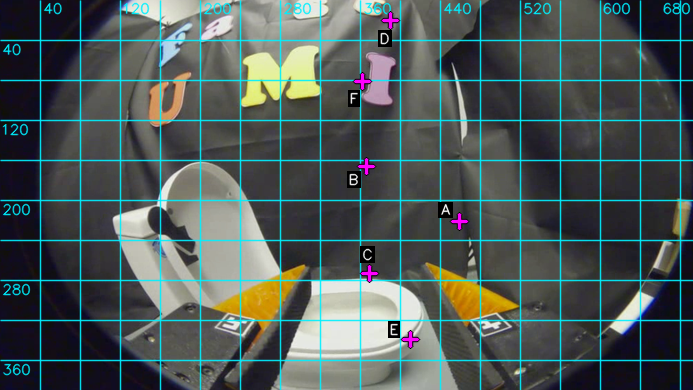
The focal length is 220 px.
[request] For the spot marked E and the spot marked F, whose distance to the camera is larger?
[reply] Of the spot marked E and the spot marked F, the one farther from the camera is the spot marked F.
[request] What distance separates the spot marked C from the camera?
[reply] The distance between the camera and the spot marked C comes out to 115.9cm.
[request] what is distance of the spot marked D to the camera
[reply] The estimated depth of the spot marked D from the camera is 82.3cm.
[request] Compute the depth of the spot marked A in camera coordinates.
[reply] The spot marked A appears at a camera distance of 96.9cm.
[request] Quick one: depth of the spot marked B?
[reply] From the lens, the spot marked B is about 104.1cm away.
